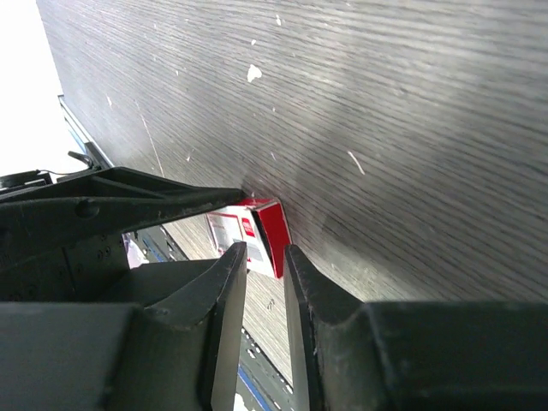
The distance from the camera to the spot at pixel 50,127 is 69.1 cm.
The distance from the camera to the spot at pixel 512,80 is 7.5 cm.
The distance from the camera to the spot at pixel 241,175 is 18.8 cm.
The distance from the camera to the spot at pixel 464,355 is 3.1 cm.
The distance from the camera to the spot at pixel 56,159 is 72.9 cm.
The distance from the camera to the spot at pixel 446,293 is 10.7 cm.
